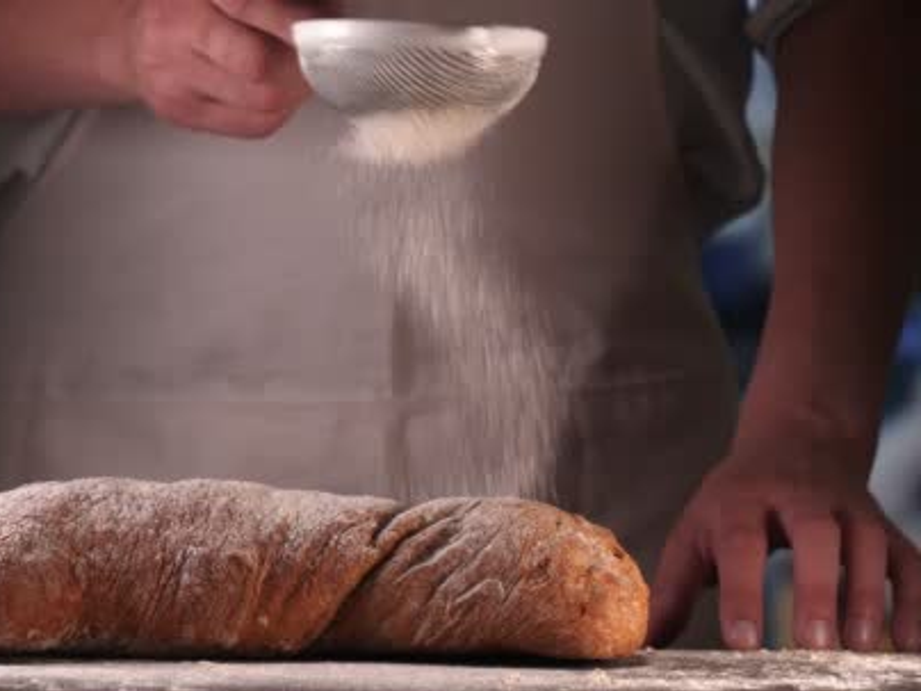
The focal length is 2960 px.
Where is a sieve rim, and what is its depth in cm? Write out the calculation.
Pixel: (420, 37)
Opposite edges: (292, 30), (545, 42)
Size in the image = √((545 - 292)² + (42 - 30)²) = 253 px
Actual size ≈ 11.9 cm
Distance from the camera = focal length · actual size / size in the image = 2960 · 11.9 / 253 = 139.2 cm
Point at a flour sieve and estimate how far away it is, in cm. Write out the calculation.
Pixel: (418, 80)
Opposite edges: (306, 76), (534, 83)
Size in the image = √((534 - 306)² + (83 - 76)²) = 228 px
Actual size ≈ 11.0 cm
Distance from the camera = focal length · actual size / size in the image = 2960 · 11.0 / 228 = 142.8 cm
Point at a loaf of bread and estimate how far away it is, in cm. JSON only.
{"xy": [261, 575], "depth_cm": 127.6}
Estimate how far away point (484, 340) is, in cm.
163.9
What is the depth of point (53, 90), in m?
1.598
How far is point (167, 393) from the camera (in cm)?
165.3
